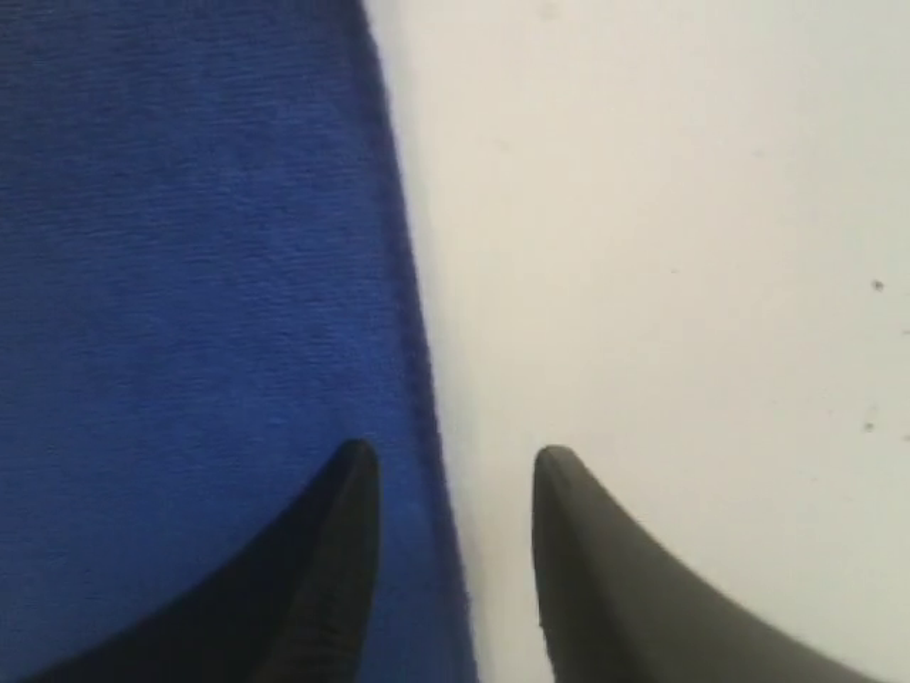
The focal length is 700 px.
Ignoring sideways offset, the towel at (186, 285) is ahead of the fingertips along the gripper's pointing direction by 21 mm.
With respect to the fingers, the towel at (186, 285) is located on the left.
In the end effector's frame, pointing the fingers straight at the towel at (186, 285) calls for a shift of 48 mm to the left and 32 mm up.
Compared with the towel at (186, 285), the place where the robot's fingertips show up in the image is lower.
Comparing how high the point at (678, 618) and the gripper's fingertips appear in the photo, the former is lower.
